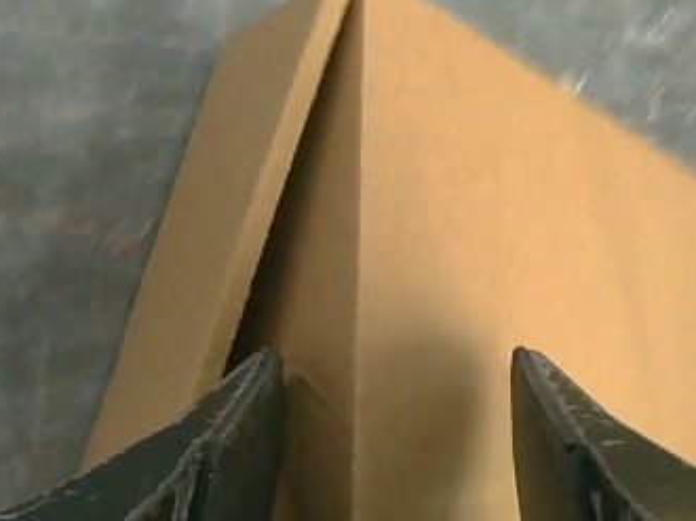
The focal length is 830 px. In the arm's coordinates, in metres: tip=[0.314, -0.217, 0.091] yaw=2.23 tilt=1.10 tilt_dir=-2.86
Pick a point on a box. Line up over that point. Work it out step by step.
Box: at (401, 209)
Spot straight below the gripper: (397, 373)
Offset right in the picture ≈ 0.003 m
Offset up in the picture ≈ 0.030 m
Picture right, in the arm's axes = (cos(yaw), sin(yaw)) = (cos(2.23), sin(2.23)) = (-0.612, 0.790)
Picture up, in the arm's axes = (-sin(yaw), cos(yaw)) = (-0.790, -0.612)
Move = offset right × picture right + offset up × picture up = 0.003 × (-0.612, 0.790) + 0.030 × (-0.790, -0.612) = (-0.026, -0.016) m
Goal = tip + move = (0.314, -0.217) + (-0.026, -0.016) = (0.288, -0.233) m
Distance to move = √((-0.026)² + (-0.016)²) = 0.031 m
Lined up to begin with (within 0.02 m)? 0.031 ≥ 0.02, so no
